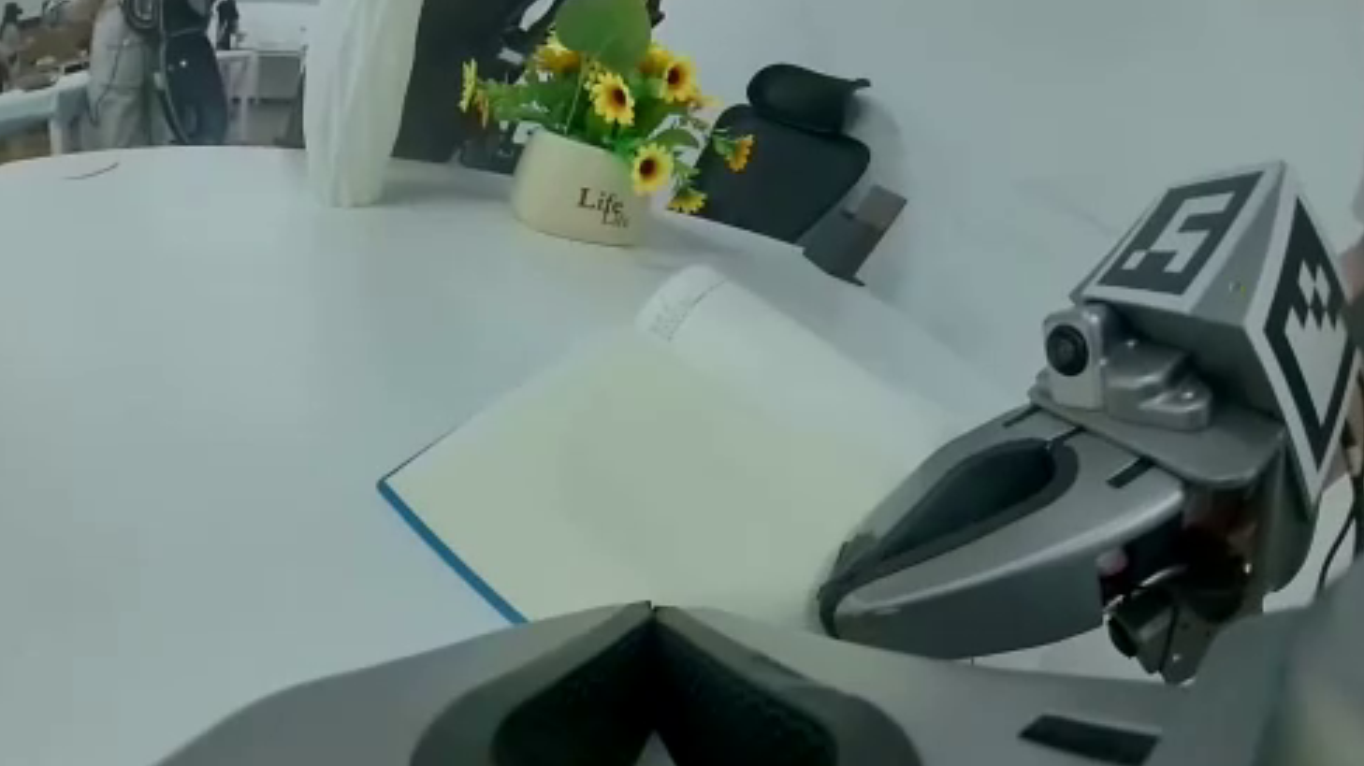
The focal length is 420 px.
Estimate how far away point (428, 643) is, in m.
0.085
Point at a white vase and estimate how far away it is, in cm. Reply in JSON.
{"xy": [366, 26], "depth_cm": 18.4}
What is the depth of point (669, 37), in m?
1.656
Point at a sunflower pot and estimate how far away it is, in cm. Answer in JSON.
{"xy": [573, 189], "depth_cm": 31.3}
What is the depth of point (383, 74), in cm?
21.2
